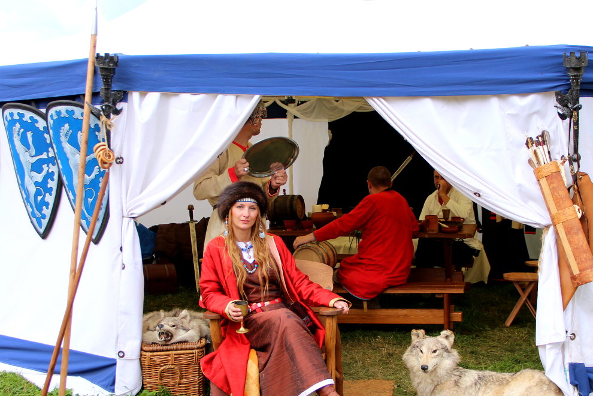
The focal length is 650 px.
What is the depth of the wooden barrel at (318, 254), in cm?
514.5
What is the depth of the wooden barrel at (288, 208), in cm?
626.6
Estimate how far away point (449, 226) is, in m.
6.090
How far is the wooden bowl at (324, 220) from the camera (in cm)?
613.7
